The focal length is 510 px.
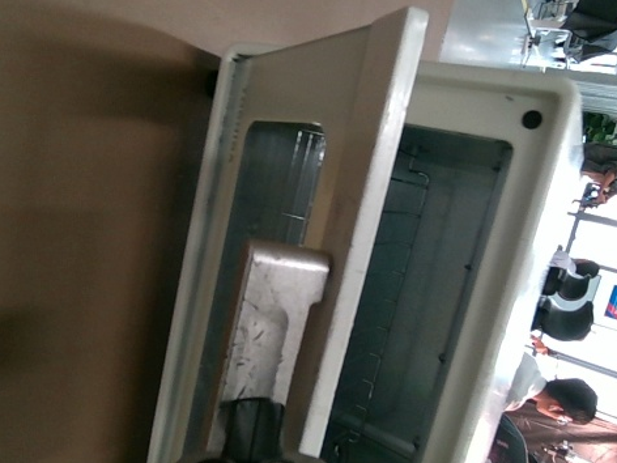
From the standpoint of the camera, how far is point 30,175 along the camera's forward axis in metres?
0.230

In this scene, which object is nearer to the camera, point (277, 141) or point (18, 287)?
point (18, 287)

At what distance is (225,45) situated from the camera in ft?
1.043

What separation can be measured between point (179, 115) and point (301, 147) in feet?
0.266

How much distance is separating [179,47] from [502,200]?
194mm

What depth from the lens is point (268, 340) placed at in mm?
145

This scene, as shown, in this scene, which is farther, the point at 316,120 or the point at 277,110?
the point at 277,110

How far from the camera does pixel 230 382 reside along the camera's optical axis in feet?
0.461

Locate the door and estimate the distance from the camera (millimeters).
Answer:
(357, 196), 151 millimeters

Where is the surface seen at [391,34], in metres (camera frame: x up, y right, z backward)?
(0.058, 0.024, -0.150)

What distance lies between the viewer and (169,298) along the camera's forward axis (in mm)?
332

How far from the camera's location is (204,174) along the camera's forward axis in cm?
28.7

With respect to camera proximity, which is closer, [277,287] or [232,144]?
[277,287]

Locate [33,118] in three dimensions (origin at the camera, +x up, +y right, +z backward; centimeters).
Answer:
(5.1, -12.4, -22.4)

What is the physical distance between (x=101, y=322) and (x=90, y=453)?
0.089 m

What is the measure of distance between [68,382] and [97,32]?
0.617 ft

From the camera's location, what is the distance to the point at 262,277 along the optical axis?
140 mm

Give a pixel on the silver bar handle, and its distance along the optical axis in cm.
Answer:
(276, 314), 14.5 cm

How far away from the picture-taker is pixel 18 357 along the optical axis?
24.7cm
